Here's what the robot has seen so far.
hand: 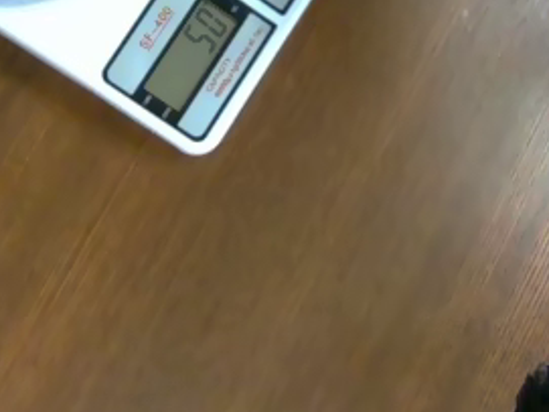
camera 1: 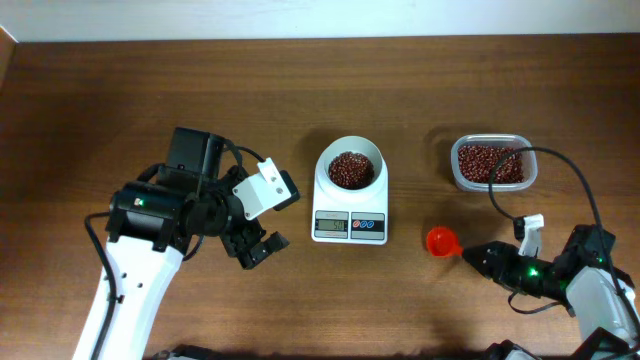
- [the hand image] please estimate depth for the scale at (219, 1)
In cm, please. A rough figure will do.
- 30 cm
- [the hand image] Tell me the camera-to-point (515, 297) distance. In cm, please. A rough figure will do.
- 34 cm
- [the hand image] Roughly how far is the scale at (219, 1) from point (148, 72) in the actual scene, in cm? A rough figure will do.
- 5 cm
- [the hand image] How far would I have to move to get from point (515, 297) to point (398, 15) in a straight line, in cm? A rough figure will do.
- 15 cm
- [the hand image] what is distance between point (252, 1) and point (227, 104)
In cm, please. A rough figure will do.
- 5 cm
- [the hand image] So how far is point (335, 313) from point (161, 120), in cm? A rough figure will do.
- 12 cm
